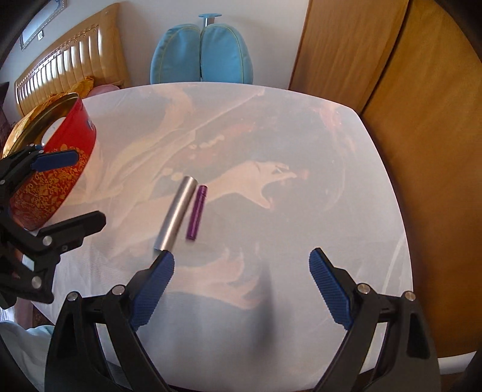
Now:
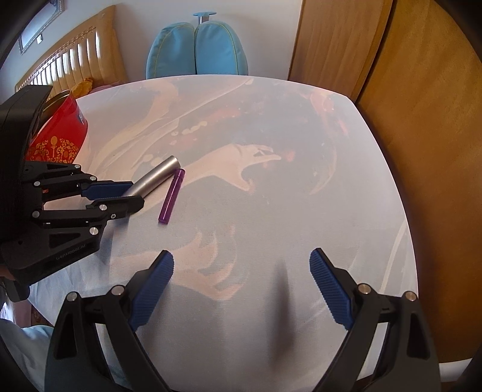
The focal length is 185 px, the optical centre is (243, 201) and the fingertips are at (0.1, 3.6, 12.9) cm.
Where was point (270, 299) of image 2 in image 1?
[289, 307]
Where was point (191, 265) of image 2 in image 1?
[220, 279]
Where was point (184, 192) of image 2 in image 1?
[209, 209]
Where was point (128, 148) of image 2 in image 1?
[145, 160]
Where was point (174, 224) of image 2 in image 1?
[202, 240]
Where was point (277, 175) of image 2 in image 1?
[294, 193]
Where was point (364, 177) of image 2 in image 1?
[369, 193]
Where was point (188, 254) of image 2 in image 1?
[217, 268]
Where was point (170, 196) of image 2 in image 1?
[196, 213]
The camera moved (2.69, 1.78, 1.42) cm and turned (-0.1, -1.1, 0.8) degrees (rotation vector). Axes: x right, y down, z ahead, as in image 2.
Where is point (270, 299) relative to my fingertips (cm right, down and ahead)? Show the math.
Same point in image 1: (289, 307)
Lens distortion: too large to triangulate
Estimated depth ≈ 13.5 cm
Right of the camera ≈ 2.2 cm
Down from the camera ≈ 8.1 cm
From the fingertips = (right, down, depth) - fingertips = (2.2, 8.1, 13.5) - (0.1, 3.6, 12.9) = (2.1, 4.5, 0.6) cm
Between the fingers? no
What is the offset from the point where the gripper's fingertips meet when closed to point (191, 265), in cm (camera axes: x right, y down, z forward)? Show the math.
Same point in image 1: (220, 279)
Lens distortion: small
Corrected for the turn = (220, 279) rotated by (0.1, 1.1, -0.8) degrees = (225, 279)
Parallax in x = 225 - 191 = 34 px
Pixels from centre = 225 - 243 = -18 px
Depth = (focal length · move right - pixels from centre · move ahead) / parallax = (185 · 2.69 - (-18) · 1.42) / 34 = (497.65 - (-25.56)) / 34 = 523.21 / 34 = 15.4 cm
Right of the camera ≈ -4.6 cm
Down from the camera ≈ 5.8 cm
From the fingertips = (right, down, depth) - fingertips = (-4.6, 5.8, 15.4) - (0.1, 3.6, 12.9) = (-4.7, 2.2, 2.5) cm
Between the fingers? no
